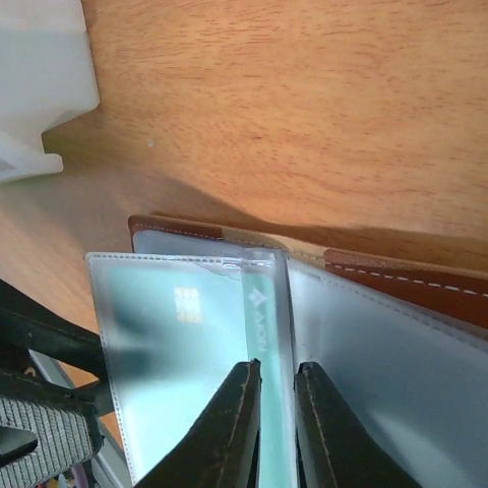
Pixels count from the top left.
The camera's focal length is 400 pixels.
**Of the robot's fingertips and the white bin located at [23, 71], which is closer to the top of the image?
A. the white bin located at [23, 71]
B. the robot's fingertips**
A.

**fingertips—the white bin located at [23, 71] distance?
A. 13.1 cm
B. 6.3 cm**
A.

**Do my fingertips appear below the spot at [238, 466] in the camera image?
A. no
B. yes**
A.

